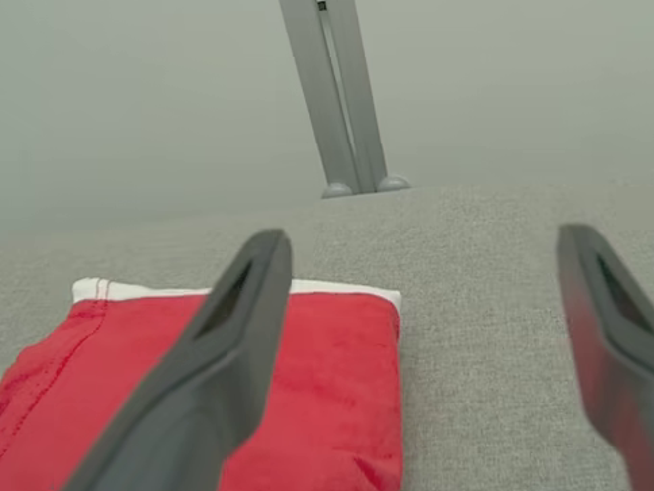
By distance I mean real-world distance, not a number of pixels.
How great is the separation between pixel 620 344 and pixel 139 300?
26.0 centimetres

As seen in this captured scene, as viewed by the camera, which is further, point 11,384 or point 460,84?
point 460,84

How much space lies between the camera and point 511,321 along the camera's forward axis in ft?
1.012

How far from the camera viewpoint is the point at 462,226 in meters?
0.400

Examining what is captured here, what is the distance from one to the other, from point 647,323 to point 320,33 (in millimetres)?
665

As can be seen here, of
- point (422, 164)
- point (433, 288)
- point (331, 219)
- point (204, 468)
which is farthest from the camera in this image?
point (422, 164)

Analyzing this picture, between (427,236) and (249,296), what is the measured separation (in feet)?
1.017

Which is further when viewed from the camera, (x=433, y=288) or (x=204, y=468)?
(x=433, y=288)

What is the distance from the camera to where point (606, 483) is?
0.230 meters

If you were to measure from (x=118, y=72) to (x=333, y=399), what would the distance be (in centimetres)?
62.6

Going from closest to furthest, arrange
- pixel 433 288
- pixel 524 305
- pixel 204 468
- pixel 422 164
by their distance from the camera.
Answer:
pixel 204 468
pixel 524 305
pixel 433 288
pixel 422 164

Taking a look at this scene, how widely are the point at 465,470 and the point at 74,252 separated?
33.6cm

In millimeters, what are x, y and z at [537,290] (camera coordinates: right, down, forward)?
(104, 22, 324)

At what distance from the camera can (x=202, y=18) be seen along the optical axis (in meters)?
0.719

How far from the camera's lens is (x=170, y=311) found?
0.298 meters

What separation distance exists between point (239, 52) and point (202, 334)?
0.683 m

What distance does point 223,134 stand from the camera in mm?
788

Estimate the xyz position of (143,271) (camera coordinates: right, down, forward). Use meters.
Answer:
(-0.113, 0.016, 0.435)

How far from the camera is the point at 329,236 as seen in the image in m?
0.424

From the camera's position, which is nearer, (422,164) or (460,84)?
(460,84)

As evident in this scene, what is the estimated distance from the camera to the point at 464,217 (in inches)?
16.19

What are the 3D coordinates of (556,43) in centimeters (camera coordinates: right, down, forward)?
(23.8, -20.9, 66.0)

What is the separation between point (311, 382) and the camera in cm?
25.6
